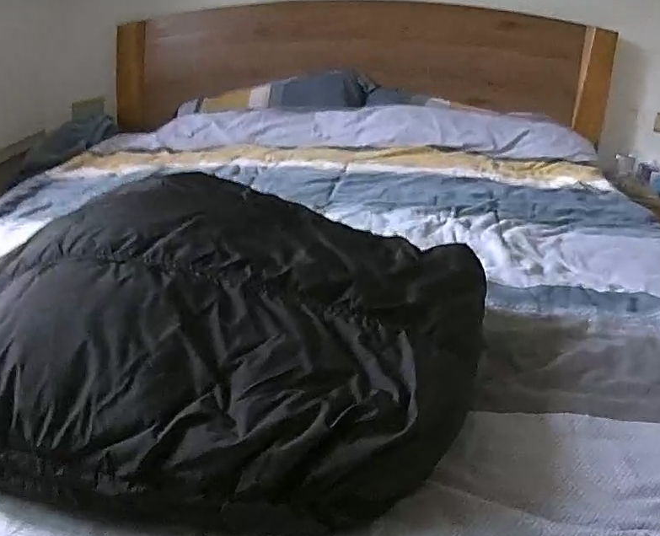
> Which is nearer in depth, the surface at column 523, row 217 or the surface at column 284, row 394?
The surface at column 284, row 394
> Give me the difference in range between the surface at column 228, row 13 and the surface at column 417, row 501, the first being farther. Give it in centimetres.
144.3 cm
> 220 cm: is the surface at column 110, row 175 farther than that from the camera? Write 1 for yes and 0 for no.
0
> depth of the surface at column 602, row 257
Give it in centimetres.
72.3 cm
